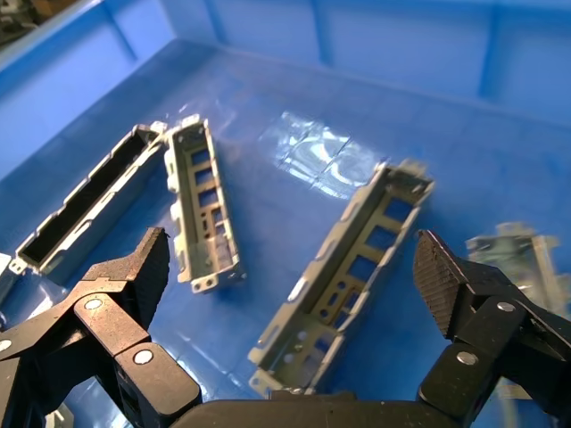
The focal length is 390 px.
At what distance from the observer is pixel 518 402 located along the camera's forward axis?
0.177 m

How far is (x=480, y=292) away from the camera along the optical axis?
111mm

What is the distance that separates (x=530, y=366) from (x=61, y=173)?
0.350 metres

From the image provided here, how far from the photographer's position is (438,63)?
0.285 meters

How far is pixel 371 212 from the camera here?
9.24 inches

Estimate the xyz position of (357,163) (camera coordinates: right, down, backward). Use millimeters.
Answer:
(51, -36, -279)

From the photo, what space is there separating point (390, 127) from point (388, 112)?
1.7 centimetres

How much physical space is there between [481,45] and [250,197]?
184mm

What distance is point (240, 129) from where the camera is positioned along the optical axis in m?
0.323

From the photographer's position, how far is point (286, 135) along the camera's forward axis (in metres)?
0.309

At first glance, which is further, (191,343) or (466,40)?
(466,40)

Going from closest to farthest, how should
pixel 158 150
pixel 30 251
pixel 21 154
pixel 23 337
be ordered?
pixel 23 337
pixel 30 251
pixel 158 150
pixel 21 154

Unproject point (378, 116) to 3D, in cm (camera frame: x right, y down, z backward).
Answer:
(7.1, -7.5, -30.2)

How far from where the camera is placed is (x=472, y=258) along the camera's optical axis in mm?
216

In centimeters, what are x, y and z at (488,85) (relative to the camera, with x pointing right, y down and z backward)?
(14.1, -9.0, -27.6)

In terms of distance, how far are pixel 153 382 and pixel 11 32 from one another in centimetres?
271.6

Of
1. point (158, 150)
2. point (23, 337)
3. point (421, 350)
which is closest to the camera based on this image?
point (23, 337)

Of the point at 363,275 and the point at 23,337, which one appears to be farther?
the point at 363,275

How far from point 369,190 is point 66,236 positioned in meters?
0.207

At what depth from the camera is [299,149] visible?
0.298m

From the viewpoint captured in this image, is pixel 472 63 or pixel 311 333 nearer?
pixel 311 333

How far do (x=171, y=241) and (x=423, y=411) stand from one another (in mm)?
230

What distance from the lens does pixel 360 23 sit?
11.69 inches
